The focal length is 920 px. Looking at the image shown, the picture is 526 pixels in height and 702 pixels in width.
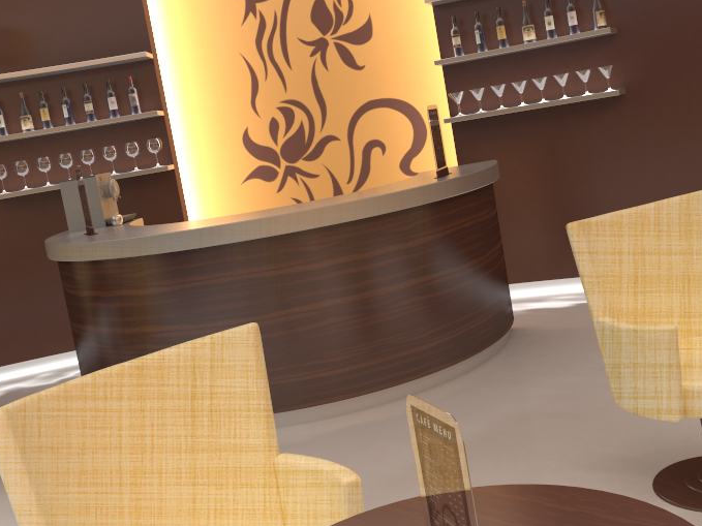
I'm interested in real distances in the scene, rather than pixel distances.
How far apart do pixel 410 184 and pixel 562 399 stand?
4.69 ft

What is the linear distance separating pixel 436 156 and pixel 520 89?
1.56 metres

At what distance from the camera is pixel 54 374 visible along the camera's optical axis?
7061mm

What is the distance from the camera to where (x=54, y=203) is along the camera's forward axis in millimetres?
7156

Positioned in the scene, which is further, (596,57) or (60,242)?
(596,57)

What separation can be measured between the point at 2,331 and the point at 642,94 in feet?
16.7

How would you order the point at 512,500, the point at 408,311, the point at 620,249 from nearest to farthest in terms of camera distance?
the point at 512,500, the point at 620,249, the point at 408,311

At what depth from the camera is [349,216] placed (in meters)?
4.65

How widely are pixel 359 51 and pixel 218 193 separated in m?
1.74

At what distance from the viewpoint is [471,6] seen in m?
6.58

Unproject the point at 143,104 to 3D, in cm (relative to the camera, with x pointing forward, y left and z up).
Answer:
(712, 162, 123)

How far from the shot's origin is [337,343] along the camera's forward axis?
4752mm

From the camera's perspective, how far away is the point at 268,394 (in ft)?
7.89

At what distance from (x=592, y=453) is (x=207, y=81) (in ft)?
17.0

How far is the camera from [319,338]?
4.73 metres

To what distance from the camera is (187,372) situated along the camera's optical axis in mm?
2390

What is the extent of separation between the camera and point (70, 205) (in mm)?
5944

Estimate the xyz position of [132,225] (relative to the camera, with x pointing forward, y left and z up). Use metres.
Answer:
(5.60, 1.33, 0.23)

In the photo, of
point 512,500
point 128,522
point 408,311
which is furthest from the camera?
point 408,311

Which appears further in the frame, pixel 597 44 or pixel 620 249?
pixel 597 44

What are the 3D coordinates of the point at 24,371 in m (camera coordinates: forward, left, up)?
(7.35, 2.57, -0.85)

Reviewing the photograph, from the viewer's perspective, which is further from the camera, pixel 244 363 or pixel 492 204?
pixel 492 204

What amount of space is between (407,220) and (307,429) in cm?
120
